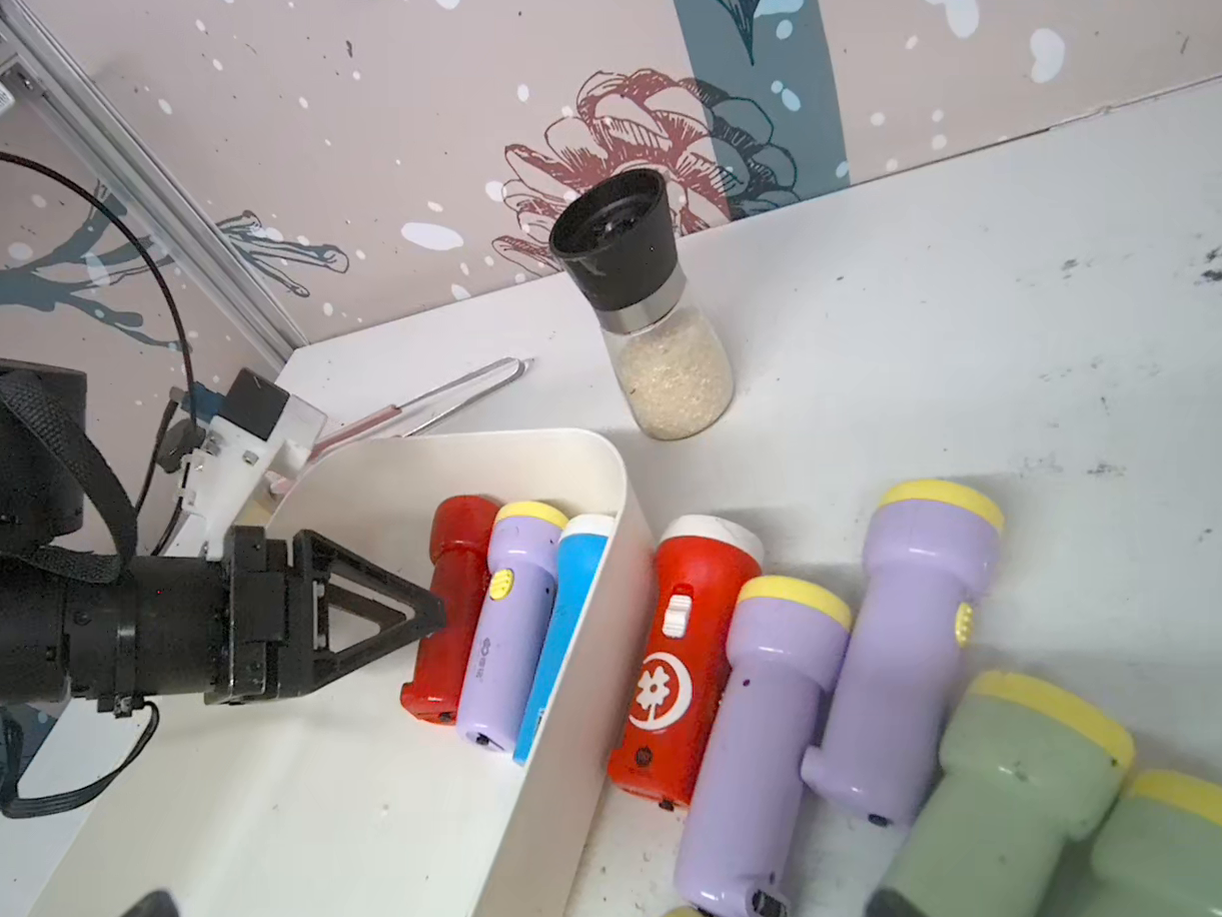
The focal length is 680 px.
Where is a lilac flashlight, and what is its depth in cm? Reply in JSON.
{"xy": [937, 520], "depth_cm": 25.4}
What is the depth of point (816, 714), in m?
0.256
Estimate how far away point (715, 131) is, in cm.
50.2
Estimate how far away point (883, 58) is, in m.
0.434
